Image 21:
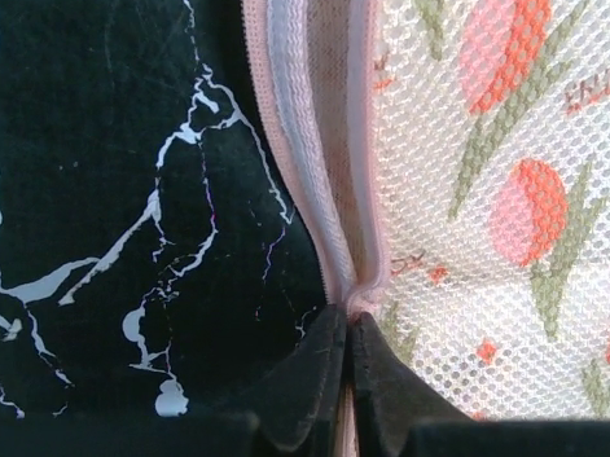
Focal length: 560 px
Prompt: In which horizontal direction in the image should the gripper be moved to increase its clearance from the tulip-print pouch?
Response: Left

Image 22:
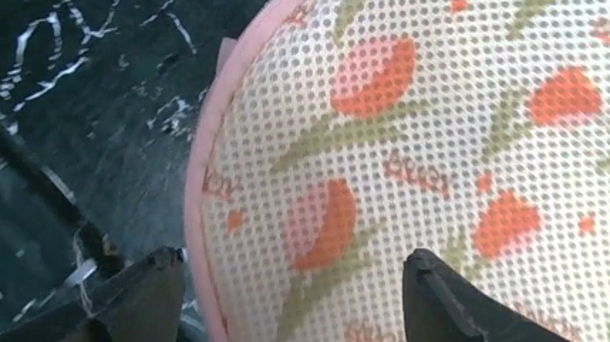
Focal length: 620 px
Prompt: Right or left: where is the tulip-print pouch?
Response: Right

